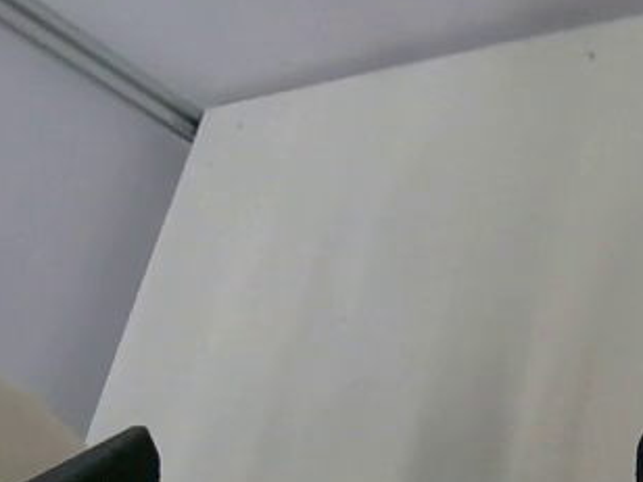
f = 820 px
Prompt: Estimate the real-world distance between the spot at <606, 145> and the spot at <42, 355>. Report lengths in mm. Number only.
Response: 595

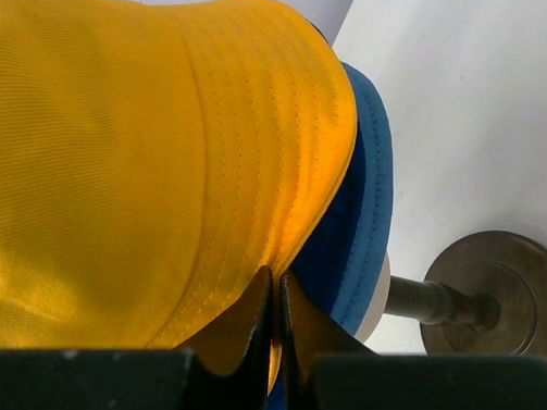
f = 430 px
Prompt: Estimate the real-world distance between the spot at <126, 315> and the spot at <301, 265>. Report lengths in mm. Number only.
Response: 61

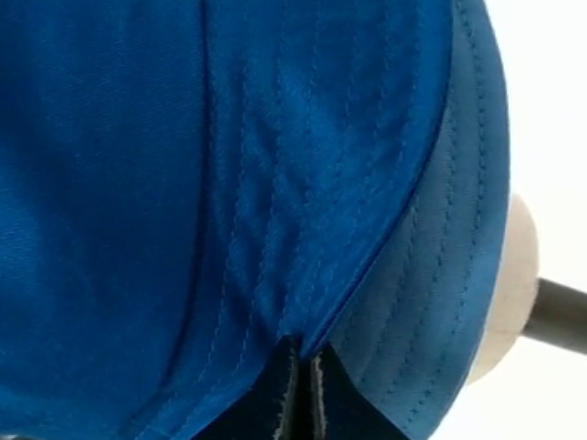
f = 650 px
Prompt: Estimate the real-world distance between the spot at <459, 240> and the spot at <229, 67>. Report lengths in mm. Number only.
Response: 63

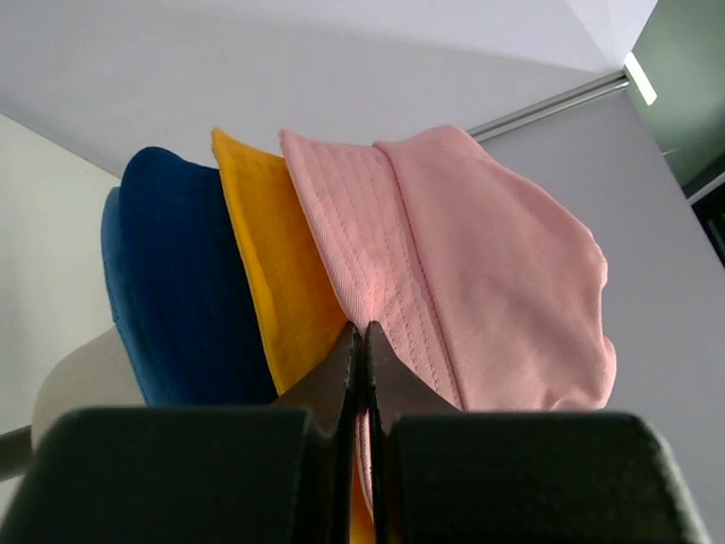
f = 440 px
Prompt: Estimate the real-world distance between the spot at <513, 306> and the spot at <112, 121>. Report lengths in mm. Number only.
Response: 647

